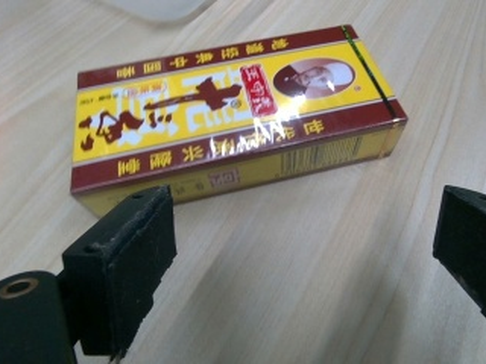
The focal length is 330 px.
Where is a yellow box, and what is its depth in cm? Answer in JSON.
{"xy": [236, 114], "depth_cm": 12.2}
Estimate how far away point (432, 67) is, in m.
0.171
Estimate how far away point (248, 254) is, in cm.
12.3
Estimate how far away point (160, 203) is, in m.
0.083
